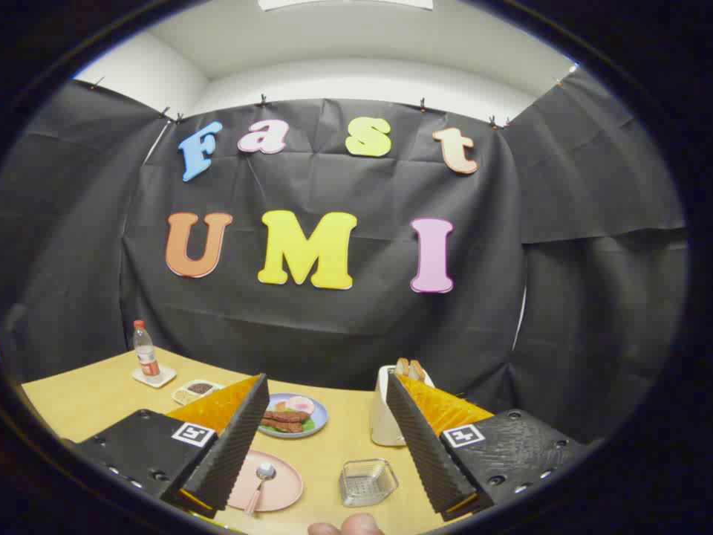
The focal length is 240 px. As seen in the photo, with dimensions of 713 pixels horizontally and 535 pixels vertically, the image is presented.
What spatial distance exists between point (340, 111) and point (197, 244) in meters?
0.931

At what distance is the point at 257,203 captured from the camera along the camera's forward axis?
2.721 feet

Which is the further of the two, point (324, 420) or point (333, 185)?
point (333, 185)

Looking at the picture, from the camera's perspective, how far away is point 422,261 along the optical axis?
0.822 m

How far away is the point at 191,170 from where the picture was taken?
0.818 meters

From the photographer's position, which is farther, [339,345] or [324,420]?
[339,345]

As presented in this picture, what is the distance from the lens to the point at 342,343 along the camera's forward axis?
788 mm

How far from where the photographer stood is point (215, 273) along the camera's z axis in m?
0.790

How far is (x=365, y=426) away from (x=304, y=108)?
1.407 m

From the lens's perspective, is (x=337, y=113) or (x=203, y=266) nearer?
(x=203, y=266)

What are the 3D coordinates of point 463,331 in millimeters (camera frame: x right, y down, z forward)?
(403, 264, 794)

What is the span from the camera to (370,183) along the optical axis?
2.823 ft

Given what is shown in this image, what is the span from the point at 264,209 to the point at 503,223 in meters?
0.911

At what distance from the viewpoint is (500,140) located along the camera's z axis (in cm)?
76.3

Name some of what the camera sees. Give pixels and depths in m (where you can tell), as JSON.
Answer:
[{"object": "low wire cutlery holder", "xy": [368, 481]}, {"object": "pink plate", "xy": [284, 490]}, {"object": "water bottle", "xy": [145, 353]}, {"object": "white toaster", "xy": [382, 411], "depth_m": 0.383}, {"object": "small dish", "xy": [197, 388], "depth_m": 0.474}]

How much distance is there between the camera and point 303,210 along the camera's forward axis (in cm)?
83.8

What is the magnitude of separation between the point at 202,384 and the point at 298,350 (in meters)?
0.368

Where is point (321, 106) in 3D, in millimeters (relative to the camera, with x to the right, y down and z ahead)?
(-136, -879, 874)
